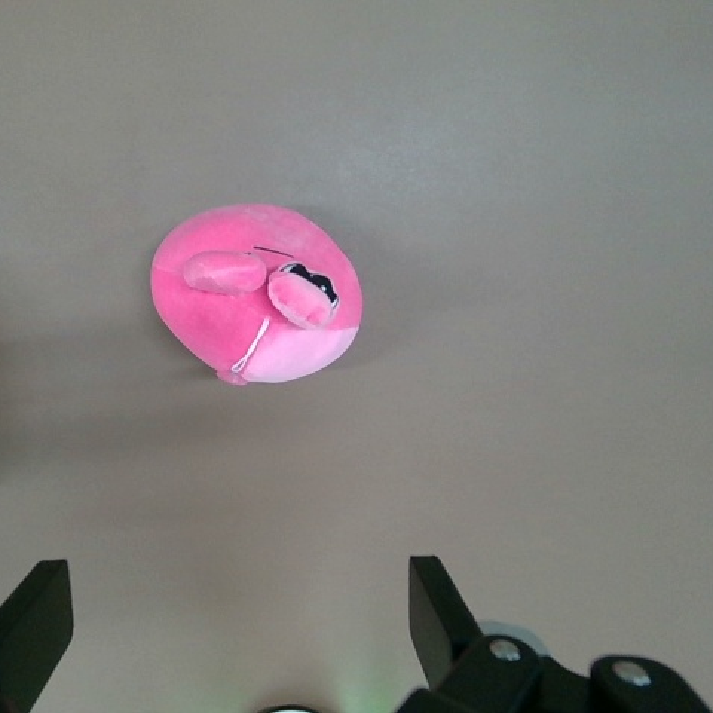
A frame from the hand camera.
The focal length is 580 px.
[request] Looking at the picture, what's the actual width of the plush near (x=256, y=290), in millimetres?
[reply] ~175 mm
[request] What is the distance between the camera and the plush near (x=256, y=290), in millimetres?
[reply] ~438 mm
